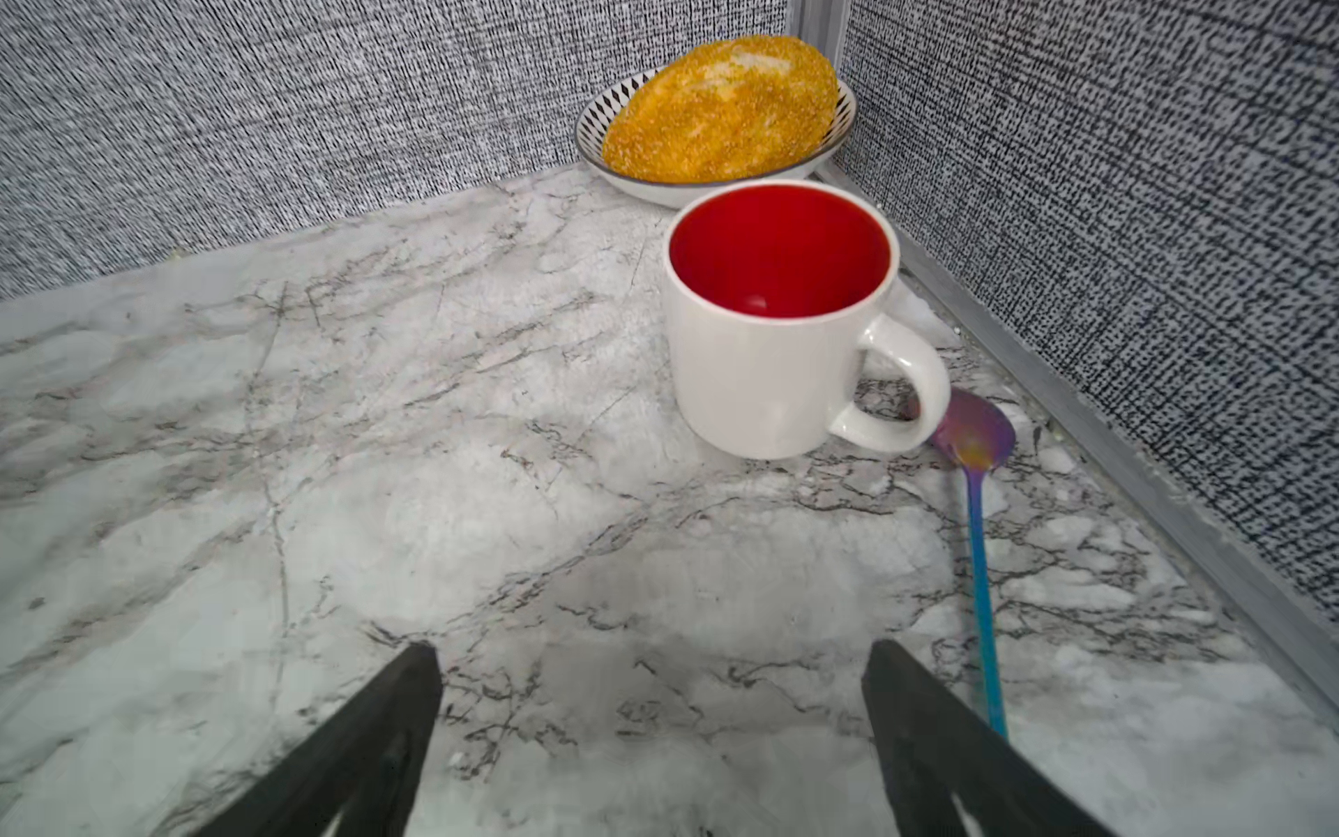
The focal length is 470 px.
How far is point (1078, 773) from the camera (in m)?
0.137
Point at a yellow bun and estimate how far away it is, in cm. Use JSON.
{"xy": [721, 110], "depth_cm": 29.5}
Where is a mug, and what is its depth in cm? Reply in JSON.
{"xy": [768, 325], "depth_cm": 15.1}
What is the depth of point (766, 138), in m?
0.302
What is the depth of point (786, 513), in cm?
19.4
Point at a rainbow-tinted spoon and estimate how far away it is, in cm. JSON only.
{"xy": [974, 464], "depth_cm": 18.2}
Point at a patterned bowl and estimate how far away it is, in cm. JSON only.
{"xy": [591, 119], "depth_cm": 38.6}
